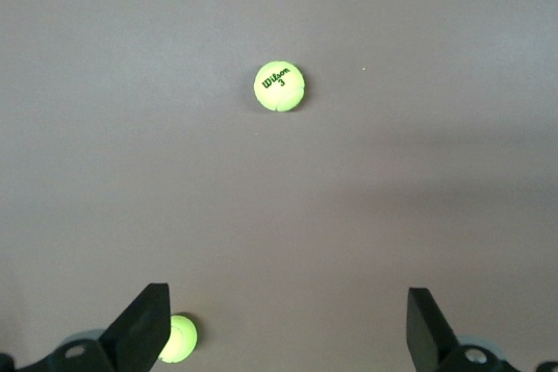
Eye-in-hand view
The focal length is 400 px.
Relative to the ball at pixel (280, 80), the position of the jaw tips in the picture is lower.
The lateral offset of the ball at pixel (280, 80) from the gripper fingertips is 3.5 centimeters left.
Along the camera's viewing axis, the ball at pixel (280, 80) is 53.1 centimeters out.
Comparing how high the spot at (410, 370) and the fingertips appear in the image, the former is lower.
